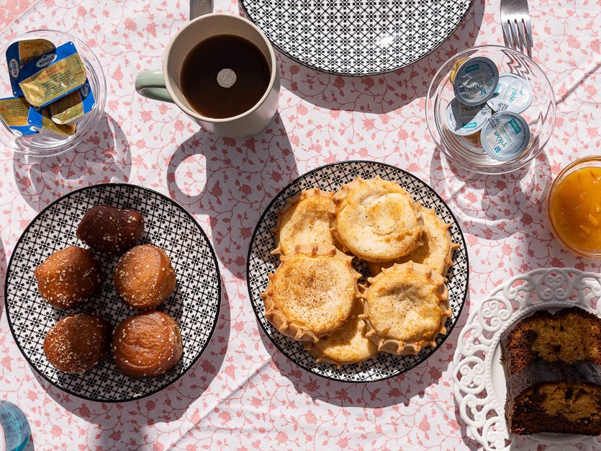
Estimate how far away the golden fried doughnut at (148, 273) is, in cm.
65.0
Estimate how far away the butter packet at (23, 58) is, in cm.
67.1
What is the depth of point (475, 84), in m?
0.681
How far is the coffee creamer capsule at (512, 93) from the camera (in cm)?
68.7
